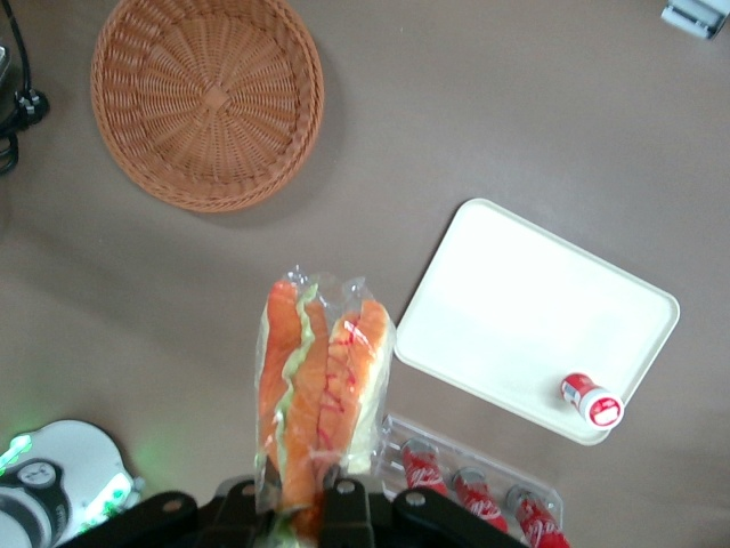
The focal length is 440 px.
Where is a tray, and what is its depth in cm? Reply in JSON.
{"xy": [513, 296], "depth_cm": 65.4}
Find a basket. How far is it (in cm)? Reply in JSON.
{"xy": [207, 102], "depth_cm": 59.0}
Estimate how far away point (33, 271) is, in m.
0.639
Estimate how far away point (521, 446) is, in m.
0.698
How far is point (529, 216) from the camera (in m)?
0.639
